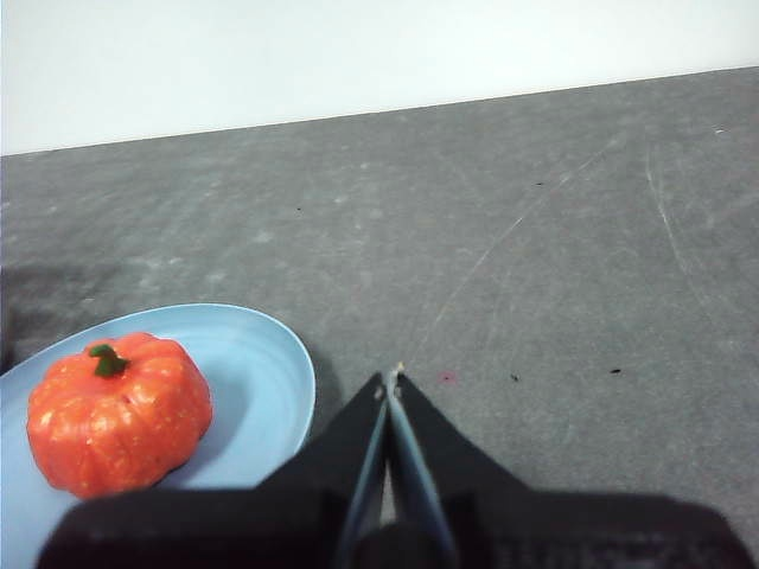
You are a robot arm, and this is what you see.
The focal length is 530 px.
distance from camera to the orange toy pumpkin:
0.230 m
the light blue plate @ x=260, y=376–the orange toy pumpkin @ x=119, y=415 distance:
0.092 m
